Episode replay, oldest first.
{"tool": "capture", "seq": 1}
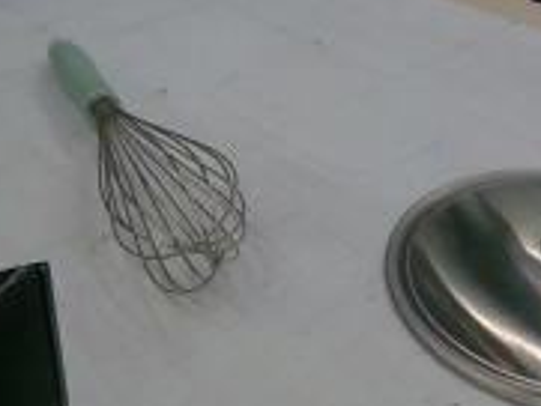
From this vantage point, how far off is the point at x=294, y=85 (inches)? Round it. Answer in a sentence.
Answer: From the lens, the point at x=294, y=85 is about 17 inches away.
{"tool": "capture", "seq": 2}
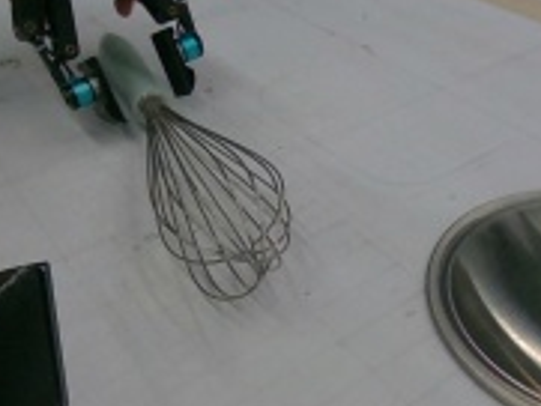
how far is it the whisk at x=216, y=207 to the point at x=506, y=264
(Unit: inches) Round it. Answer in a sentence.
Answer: The actual distance between the whisk at x=216, y=207 and the point at x=506, y=264 is close to 6 inches.
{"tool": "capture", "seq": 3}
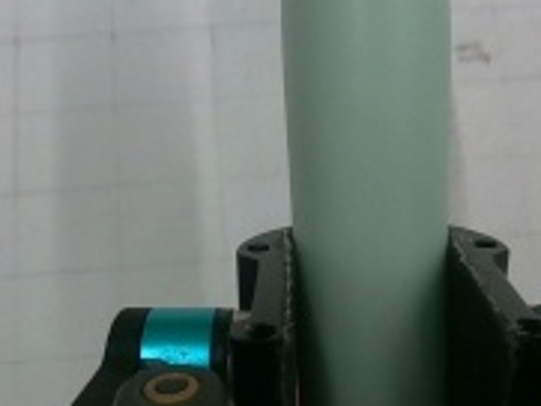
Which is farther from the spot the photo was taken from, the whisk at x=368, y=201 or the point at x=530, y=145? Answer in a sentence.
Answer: Of the whisk at x=368, y=201 and the point at x=530, y=145, the one farther from the camera is the point at x=530, y=145.
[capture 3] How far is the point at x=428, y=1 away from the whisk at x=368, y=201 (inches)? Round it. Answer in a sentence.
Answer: The direct distance between the point at x=428, y=1 and the whisk at x=368, y=201 works out to 1 inch.
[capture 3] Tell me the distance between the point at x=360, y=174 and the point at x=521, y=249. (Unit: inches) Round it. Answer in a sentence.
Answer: The actual distance between the point at x=360, y=174 and the point at x=521, y=249 is close to 3 inches.
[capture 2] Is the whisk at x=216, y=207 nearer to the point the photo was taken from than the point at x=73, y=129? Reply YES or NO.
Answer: YES
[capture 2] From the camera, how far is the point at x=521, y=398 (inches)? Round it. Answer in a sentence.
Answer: The camera sees the point at x=521, y=398 at a depth of 9 inches.
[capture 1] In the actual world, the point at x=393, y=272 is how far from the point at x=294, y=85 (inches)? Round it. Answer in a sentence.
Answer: The direct distance between the point at x=393, y=272 and the point at x=294, y=85 works out to 7 inches.
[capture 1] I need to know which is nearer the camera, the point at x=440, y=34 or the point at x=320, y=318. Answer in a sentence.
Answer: Comparing how far the point at x=440, y=34 and the point at x=320, y=318 are from the camera, the nearer is the point at x=320, y=318.
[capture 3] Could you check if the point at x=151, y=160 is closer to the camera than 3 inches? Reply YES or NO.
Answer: NO
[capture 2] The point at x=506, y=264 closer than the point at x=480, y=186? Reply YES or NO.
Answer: YES
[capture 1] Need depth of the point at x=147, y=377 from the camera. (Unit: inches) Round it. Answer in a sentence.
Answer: The point at x=147, y=377 lies at roughly 9 inches from the camera.
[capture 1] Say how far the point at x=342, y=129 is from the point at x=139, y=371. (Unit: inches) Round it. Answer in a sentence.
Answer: distance from the point at x=342, y=129 to the point at x=139, y=371 is roughly 7 inches
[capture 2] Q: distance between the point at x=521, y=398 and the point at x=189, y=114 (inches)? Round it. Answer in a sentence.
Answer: The distance from the point at x=521, y=398 to the point at x=189, y=114 is 10 inches.
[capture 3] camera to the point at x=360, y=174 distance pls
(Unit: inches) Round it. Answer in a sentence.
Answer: The point at x=360, y=174 lies at roughly 3 inches from the camera.
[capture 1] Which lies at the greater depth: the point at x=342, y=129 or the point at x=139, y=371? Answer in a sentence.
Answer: Looking at the point at x=342, y=129 and the point at x=139, y=371, the one further back is the point at x=342, y=129.
